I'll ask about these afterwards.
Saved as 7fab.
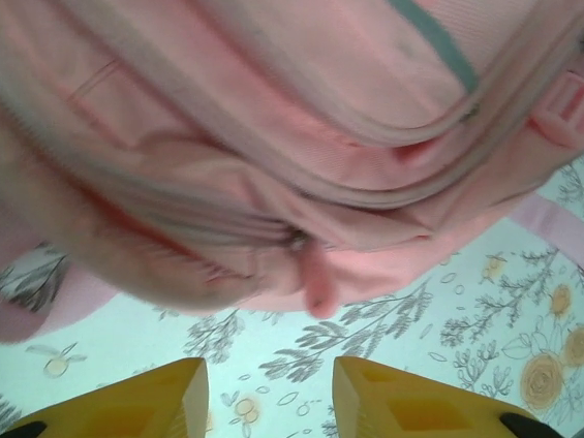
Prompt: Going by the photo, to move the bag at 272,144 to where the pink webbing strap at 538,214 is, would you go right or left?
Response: right

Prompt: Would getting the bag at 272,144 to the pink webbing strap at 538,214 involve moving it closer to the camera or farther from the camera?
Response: farther

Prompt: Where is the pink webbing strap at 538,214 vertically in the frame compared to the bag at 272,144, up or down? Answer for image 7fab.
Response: down

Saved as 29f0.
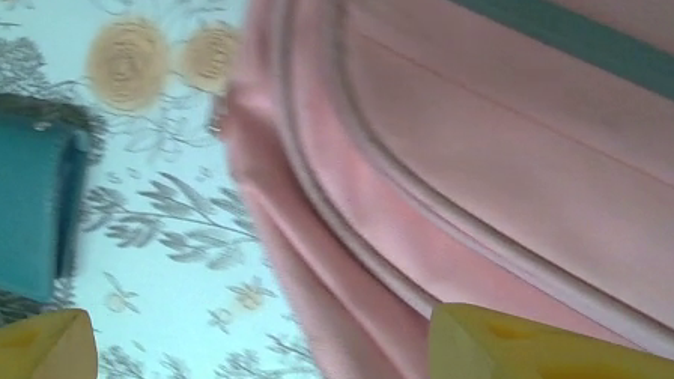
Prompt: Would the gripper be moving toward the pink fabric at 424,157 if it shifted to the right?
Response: Yes.

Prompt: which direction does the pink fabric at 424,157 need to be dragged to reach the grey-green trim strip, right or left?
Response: right

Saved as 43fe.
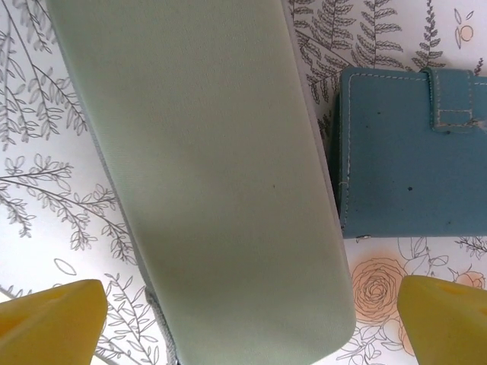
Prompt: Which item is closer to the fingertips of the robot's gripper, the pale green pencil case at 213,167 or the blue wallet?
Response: pale green pencil case

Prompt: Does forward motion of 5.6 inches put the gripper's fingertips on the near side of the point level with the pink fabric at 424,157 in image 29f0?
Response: No.

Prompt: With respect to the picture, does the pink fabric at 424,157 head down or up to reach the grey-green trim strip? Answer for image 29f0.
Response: up

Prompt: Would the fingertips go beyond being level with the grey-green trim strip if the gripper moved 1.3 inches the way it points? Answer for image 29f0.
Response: No.

